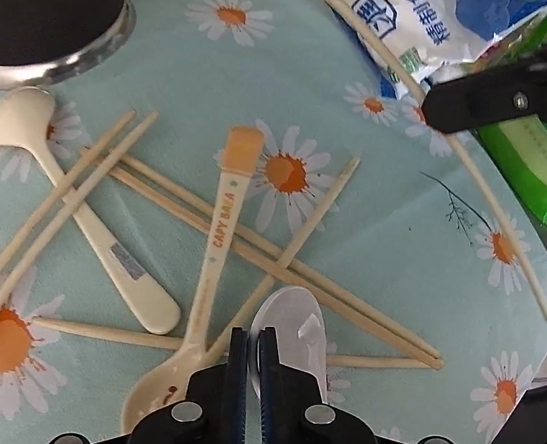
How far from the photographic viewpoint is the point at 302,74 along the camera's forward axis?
0.752 feet

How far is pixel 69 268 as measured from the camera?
0.14 m

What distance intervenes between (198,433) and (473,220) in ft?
0.71

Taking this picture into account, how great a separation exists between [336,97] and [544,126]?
0.15m

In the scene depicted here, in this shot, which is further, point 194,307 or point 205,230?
point 205,230

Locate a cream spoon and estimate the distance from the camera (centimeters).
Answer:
[82, 210], 15.1 centimeters

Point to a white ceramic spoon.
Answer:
[294,333]

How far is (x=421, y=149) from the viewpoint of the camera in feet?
0.77

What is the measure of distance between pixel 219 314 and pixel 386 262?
0.295 ft

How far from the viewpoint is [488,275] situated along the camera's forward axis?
0.21m

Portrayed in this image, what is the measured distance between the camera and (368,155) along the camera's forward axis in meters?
0.22

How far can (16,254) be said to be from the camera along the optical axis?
137 mm

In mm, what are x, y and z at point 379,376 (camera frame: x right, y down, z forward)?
(50, 71, 162)

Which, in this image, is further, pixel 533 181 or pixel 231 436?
pixel 533 181

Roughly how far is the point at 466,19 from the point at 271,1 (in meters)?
0.15

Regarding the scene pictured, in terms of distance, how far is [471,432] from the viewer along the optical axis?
0.533ft

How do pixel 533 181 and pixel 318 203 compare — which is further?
pixel 533 181

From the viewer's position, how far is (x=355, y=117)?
226 millimetres

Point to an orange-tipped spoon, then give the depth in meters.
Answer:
(217,235), 0.152 meters

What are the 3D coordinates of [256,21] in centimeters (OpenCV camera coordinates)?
(-1.0, -14.3, 24.2)
